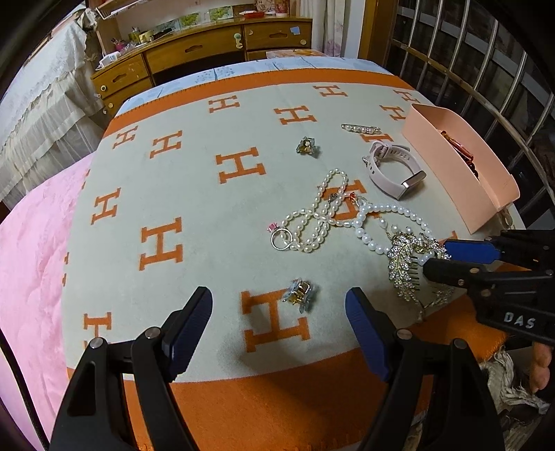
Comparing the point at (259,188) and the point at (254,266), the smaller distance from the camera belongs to the point at (254,266).
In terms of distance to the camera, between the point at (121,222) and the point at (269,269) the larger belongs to the point at (121,222).
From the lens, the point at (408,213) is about 7 inches away.
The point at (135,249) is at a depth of 7 inches.
